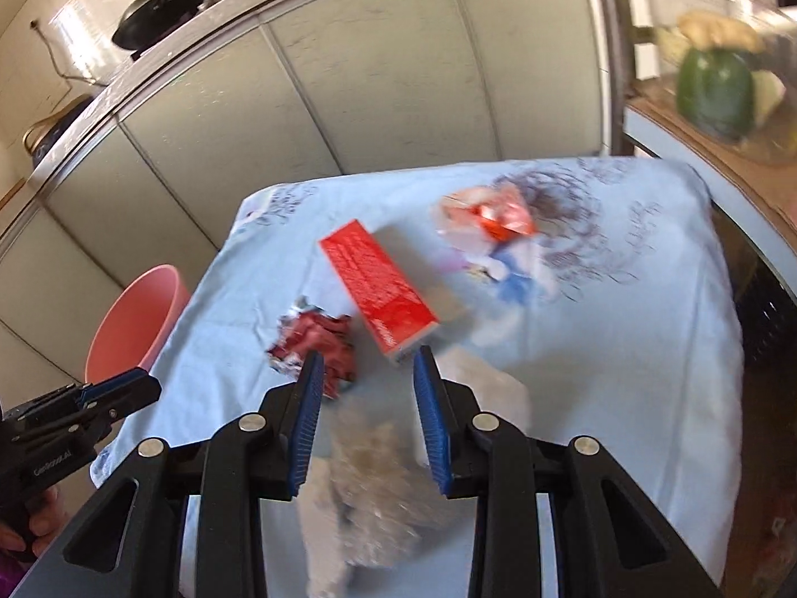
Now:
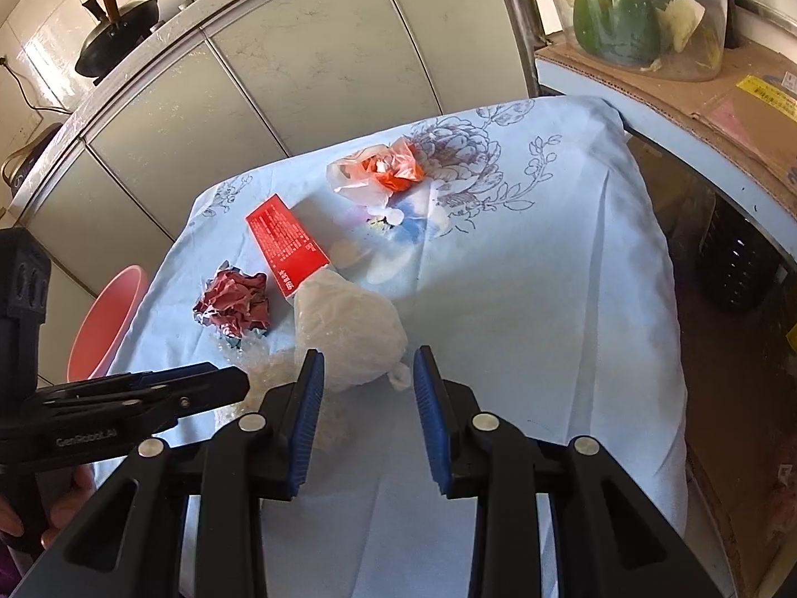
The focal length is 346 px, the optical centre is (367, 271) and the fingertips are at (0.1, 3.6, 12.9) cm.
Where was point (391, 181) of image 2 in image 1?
[499, 231]
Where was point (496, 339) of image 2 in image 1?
[602, 422]
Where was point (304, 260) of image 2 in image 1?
[406, 313]
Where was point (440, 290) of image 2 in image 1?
[550, 363]
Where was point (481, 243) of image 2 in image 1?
[589, 316]
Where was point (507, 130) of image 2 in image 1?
[609, 189]
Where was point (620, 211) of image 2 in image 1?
[711, 299]
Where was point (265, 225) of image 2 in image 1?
[348, 256]
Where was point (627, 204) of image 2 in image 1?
[717, 292]
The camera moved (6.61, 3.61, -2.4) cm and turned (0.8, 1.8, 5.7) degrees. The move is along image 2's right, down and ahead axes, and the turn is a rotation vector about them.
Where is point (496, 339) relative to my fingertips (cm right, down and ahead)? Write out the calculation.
Match in image 1: (602, 422)
Lens distortion: too large to triangulate
Depth by eye ~ 17.4 cm
Right of the camera ~ 6.9 cm
Down from the camera ~ 3.7 cm
Offset = (right, down, depth) - fingertips = (6.9, 3.7, 17.4) - (0.1, 3.6, 12.9) = (6.8, 0.1, 4.5) cm
Between the fingers? no
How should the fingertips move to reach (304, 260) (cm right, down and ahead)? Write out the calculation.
Match in image 1: (406, 313)
Lens distortion: small
Corrected for the turn = (406, 313) rotated by (-0.8, -1.8, -5.7) degrees = (399, 314)
Disparity in x = 399 - 304 = 95 px
Pixels from centre = 399 - 367 = 32 px
Depth = (focal length * move right - pixels from centre * move ahead) / disparity = (346 * 6.61 - 32 * (-2.4)) / 95 = (2287.06 - (-76.8)) / 95 = 2363.86 / 95 = 24.9 cm
Right of the camera = (x - centre x) * depth / focal length = (304 - 367) * 24.9 / 346 = -4.5 cm
Down from the camera = (y - centre y) * depth / focal length = (260 - 271) * 24.9 / 346 = -0.8 cm
Offset = (right, down, depth) - fingertips = (-4.5, -0.8, 24.9) - (0.1, 3.6, 12.9) = (-4.6, -4.4, 12.0) cm
Between the fingers? no
